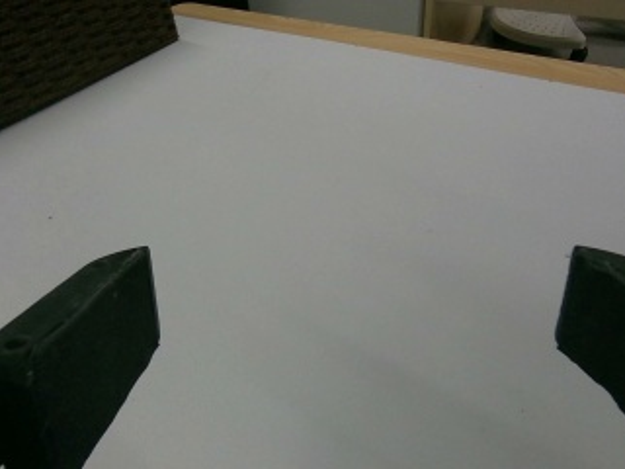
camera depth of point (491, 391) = 7.2 inches
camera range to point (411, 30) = 56.2 inches
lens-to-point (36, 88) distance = 16.2 inches
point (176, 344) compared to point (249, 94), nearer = Point (176, 344)
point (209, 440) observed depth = 7.2 inches
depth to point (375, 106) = 14.4 inches
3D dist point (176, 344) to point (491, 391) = 6.0 inches
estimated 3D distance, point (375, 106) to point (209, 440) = 11.3 inches
